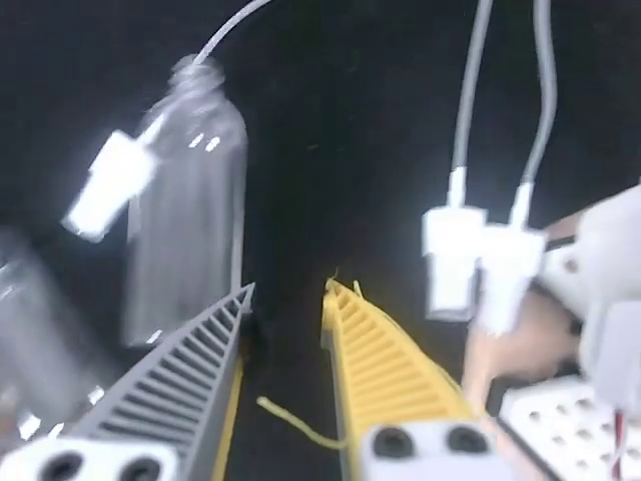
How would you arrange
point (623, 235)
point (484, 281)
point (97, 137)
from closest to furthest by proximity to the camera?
point (623, 235), point (484, 281), point (97, 137)

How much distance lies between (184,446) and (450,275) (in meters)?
0.150

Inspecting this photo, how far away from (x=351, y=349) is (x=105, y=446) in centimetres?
5.5

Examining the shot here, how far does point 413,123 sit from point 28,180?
8.05 inches

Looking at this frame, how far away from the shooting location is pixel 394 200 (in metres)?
0.214

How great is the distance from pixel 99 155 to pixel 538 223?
0.719 ft

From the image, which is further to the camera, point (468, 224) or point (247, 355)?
point (468, 224)

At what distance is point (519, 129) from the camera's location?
0.215m

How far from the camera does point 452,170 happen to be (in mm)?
214

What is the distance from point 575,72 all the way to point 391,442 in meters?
0.215

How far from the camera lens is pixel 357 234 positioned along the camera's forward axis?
21.3 centimetres

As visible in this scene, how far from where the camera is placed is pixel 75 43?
262mm

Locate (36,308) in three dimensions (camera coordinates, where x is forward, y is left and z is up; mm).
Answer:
(226, 135, -37)

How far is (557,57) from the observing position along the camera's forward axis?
0.223 metres

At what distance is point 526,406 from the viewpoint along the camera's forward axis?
17.5 centimetres

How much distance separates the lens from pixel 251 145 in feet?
0.754

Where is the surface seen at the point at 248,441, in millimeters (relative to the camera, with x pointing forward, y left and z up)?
(199, 26, -90)

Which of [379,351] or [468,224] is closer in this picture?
[379,351]

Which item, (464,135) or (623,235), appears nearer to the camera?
(623,235)

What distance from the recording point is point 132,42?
25.5cm

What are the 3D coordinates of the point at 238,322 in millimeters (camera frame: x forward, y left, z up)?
(115, 18, -22)

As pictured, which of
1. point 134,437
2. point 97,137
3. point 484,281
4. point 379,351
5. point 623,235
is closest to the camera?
point 134,437

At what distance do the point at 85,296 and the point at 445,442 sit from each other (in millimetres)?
198
